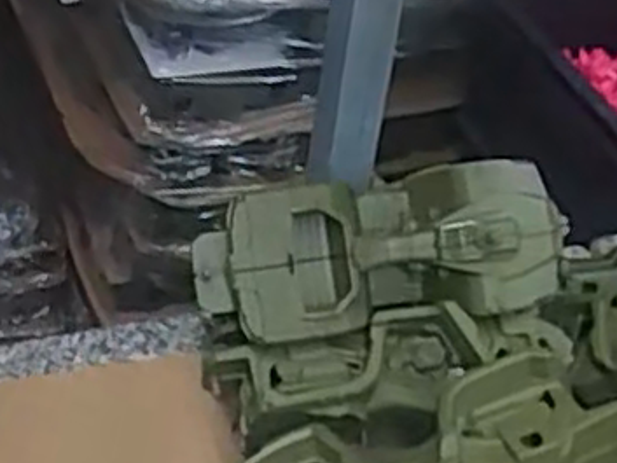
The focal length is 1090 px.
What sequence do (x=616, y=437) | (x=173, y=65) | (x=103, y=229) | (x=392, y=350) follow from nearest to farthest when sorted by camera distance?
(x=616, y=437) → (x=392, y=350) → (x=173, y=65) → (x=103, y=229)

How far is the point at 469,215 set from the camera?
572 millimetres

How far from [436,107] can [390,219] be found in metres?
0.680

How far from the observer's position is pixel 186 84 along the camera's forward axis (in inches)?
45.40

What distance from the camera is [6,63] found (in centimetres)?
162.8

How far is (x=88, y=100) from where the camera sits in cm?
129.0

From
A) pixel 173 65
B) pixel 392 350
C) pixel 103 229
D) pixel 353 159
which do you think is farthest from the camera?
pixel 103 229

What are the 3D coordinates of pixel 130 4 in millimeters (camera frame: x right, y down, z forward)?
(-187, -239, 1128)

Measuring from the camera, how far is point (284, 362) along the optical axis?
22.23 inches

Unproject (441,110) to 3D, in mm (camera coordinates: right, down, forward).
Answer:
(146, -136, 1263)

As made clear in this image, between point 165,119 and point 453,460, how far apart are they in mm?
712

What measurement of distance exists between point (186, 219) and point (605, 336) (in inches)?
25.49

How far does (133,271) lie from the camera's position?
1.377 metres

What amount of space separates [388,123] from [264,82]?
17.6cm

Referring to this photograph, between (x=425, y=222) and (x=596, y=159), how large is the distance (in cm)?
44.3

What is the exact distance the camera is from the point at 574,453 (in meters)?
0.526

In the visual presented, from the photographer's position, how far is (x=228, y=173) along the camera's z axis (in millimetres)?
1205

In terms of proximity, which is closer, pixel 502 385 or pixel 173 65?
pixel 502 385

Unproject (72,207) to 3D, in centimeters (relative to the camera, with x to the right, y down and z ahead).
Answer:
(-32.0, -3.3, 145.7)

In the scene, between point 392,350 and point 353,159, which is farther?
point 353,159

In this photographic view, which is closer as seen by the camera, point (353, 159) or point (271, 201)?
point (271, 201)

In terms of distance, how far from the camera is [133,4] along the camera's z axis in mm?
1124

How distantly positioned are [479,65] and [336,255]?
2.119 feet
